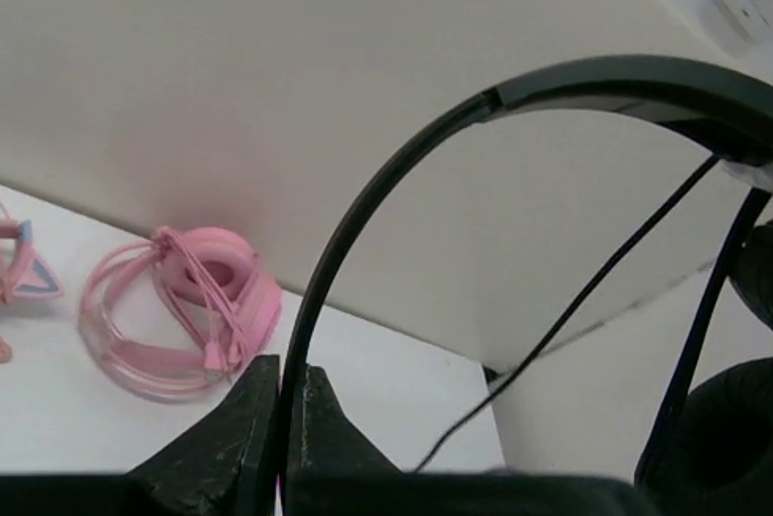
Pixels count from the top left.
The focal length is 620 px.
How do the all-pink headphones at pixel (x=207, y=269) and the black headphones at pixel (x=729, y=461) compare, which is closer to the camera? black headphones
is the all-pink headphones at pixel (x=207, y=269) over 0.09 meters wide yep
